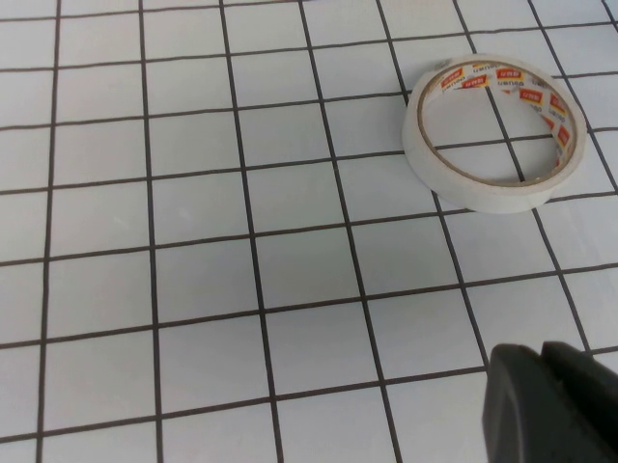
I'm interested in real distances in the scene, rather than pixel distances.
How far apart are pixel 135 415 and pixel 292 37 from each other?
0.832 ft

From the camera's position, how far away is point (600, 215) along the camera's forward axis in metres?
0.329

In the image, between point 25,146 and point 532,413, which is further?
point 25,146

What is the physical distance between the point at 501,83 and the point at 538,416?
318 mm

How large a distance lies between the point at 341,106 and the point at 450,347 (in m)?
0.160

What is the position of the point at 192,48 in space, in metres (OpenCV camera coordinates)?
(-0.076, -0.122, 0.377)

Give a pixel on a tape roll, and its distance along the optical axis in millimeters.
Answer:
[495,129], 355 millimeters

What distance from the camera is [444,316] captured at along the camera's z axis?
293mm

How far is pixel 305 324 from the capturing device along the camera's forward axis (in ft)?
0.942

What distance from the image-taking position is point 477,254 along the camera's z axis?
312 millimetres

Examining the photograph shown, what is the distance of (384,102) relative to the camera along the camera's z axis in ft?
1.188

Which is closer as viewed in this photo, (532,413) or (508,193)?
(532,413)

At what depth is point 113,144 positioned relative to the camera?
0.335m

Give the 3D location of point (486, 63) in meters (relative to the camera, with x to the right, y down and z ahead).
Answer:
(0.105, -0.106, 0.357)

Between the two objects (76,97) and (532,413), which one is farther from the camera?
(76,97)

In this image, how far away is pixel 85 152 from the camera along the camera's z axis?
33.1 centimetres

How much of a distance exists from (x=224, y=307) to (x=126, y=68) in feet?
0.572

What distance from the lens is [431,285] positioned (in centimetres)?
30.1
